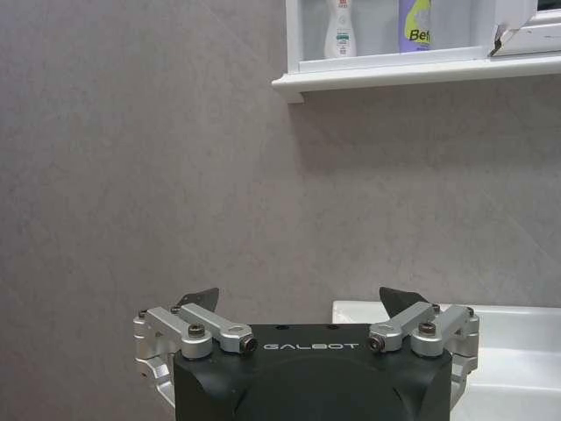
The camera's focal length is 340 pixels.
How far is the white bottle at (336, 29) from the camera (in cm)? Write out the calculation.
Physical span: about 3.7 cm
Opposite edges: (328, 29), (352, 29)
Span in the image = 352 - 328 = 24 px
Distance = focal length * physical span / span in the image = 340 * 3.7 / 24 = 52.4 cm
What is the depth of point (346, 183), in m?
0.613
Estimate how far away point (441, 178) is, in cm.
58.2
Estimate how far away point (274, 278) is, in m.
0.665
